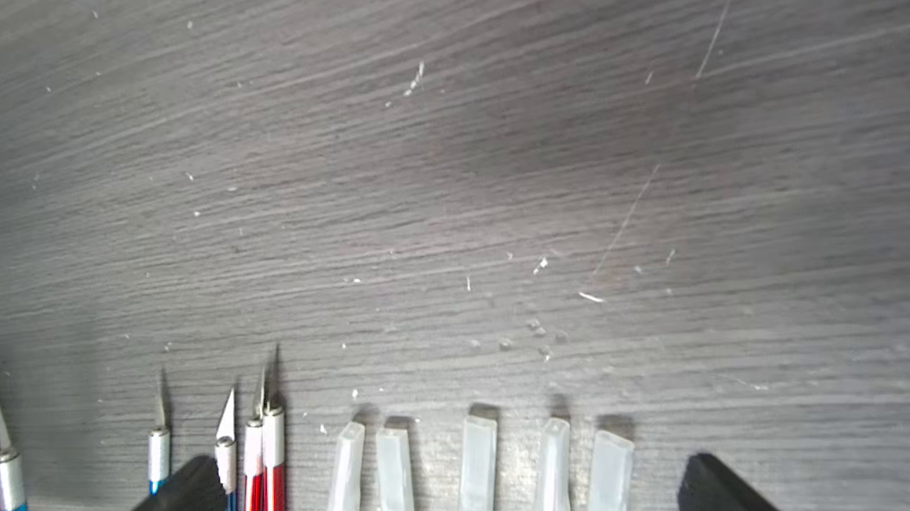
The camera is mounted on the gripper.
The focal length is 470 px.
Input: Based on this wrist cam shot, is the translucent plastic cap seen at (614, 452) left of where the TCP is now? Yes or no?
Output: No.
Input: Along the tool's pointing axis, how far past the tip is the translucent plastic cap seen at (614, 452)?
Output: 4.1 centimeters.
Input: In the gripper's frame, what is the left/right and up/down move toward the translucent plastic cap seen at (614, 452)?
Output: 4.8 centimeters to the right, then 4.6 centimeters down.
